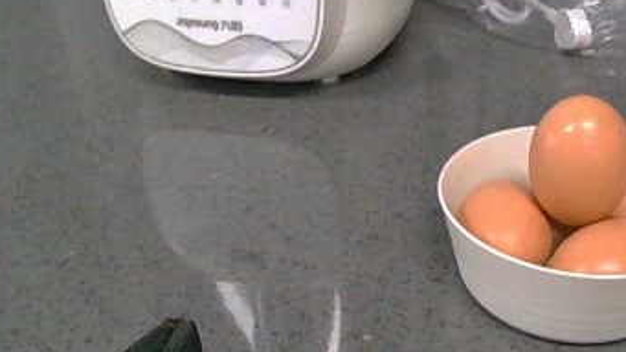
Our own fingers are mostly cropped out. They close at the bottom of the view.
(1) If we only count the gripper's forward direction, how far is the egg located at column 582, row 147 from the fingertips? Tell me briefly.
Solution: Around 0.180 meters forward.
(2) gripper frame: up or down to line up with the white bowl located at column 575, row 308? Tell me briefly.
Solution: You'd move down.
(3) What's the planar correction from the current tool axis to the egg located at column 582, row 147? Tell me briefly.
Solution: You'd move 0.054 meters right and 0.065 meters down.
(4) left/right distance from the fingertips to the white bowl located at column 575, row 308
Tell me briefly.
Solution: For the white bowl: 0.048 meters right.
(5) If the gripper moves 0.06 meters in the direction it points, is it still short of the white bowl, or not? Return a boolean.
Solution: true
